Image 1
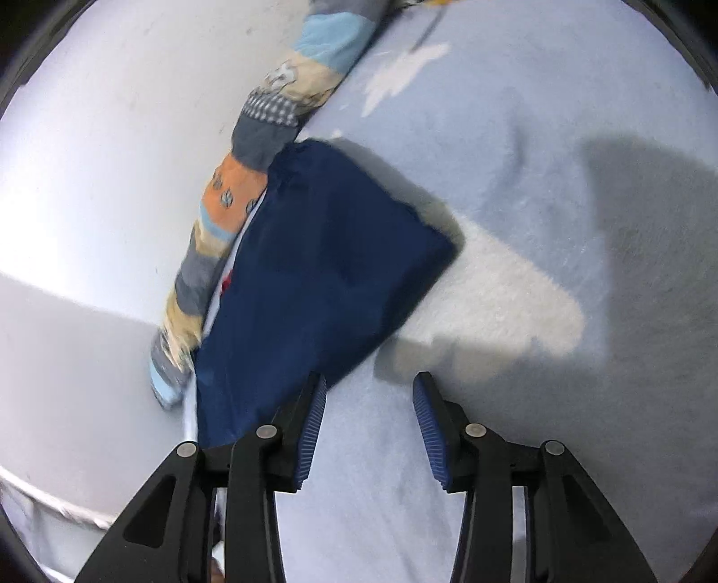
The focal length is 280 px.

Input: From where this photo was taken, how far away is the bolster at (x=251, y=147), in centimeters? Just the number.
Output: 45.2
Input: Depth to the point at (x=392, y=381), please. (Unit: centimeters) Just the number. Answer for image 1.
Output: 11.4
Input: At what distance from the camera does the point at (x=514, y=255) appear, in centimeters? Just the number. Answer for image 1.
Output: 8.2
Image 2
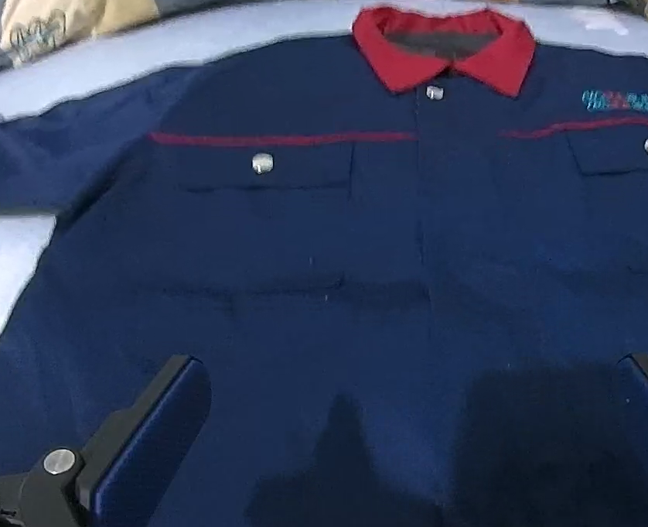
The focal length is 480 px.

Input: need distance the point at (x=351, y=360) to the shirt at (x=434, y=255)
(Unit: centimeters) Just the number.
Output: 7.1
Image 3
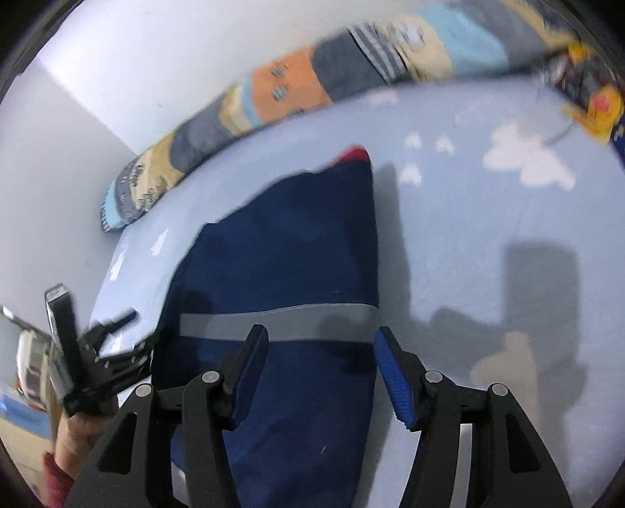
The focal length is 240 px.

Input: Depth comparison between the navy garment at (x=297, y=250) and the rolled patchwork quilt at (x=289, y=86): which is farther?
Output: rolled patchwork quilt
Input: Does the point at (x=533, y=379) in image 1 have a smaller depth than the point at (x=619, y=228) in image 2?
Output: Yes.
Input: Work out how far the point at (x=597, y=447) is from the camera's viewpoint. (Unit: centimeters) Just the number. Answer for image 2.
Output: 15.6
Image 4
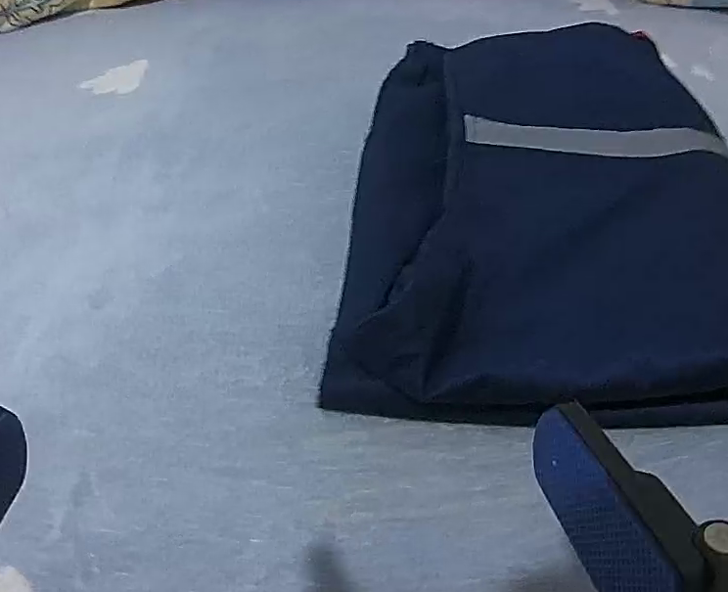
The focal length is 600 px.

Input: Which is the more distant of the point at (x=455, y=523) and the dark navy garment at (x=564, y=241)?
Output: dark navy garment at (x=564, y=241)
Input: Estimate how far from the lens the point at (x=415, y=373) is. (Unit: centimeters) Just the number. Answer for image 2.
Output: 19.3
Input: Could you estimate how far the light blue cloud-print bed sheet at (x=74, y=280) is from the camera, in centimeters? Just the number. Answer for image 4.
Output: 33.7
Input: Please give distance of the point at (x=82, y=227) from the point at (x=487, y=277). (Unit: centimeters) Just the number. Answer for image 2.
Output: 24.0
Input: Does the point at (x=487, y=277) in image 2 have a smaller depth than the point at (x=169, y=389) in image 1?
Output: Yes.
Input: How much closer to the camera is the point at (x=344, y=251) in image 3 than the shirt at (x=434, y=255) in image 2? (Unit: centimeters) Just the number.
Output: 6.3
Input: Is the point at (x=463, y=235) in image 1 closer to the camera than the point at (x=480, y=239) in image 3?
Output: Yes.
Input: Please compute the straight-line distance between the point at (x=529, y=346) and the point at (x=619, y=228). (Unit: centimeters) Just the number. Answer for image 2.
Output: 9.8
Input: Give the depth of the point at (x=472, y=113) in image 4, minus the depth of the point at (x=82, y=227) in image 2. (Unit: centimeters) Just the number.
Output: 7.9
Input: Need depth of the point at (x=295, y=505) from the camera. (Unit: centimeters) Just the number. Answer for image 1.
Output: 14.5
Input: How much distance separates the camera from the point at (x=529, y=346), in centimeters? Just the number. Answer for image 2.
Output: 19.2
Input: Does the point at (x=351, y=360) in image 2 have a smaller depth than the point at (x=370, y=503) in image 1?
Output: No.
